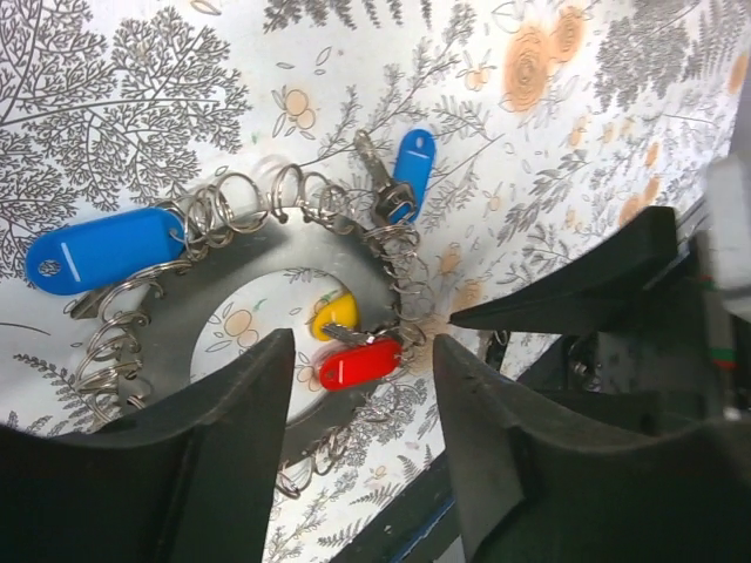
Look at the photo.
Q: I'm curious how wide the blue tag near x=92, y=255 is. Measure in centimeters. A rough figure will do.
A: 2cm.
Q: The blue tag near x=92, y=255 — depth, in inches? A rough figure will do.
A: 6in.
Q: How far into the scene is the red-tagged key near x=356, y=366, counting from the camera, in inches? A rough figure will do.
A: 9in.
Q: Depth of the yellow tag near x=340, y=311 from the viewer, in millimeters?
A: 228mm.
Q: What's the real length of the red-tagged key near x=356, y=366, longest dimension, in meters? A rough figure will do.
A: 0.05m.
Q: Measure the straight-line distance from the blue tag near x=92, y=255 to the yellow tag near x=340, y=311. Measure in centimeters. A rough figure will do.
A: 11cm.
